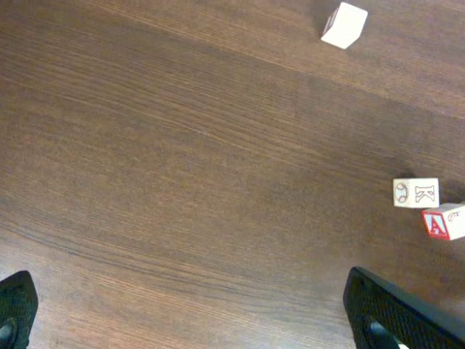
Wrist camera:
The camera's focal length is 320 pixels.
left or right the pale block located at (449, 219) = right
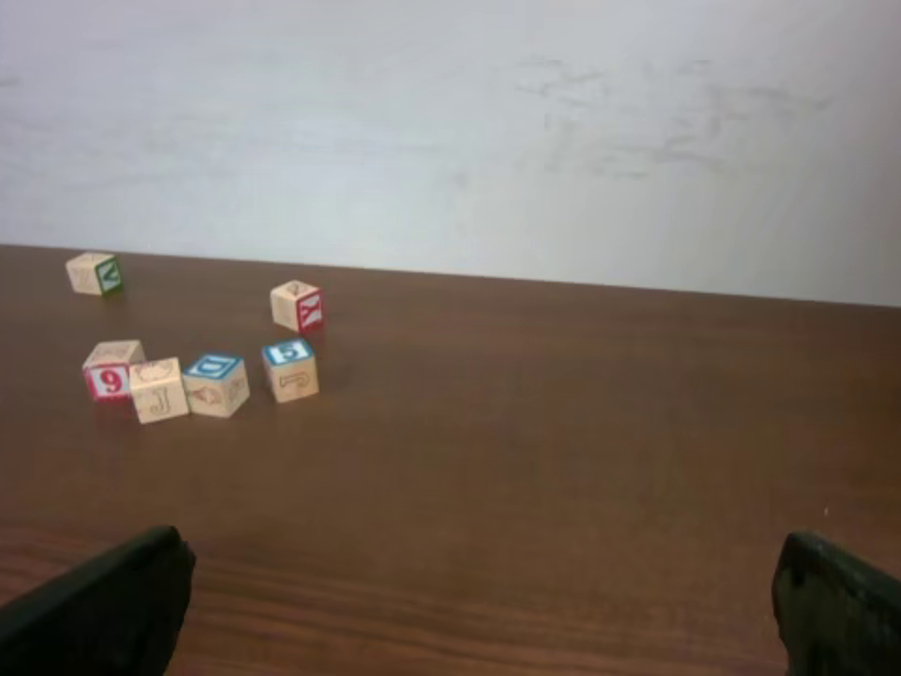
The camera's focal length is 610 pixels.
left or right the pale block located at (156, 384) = left
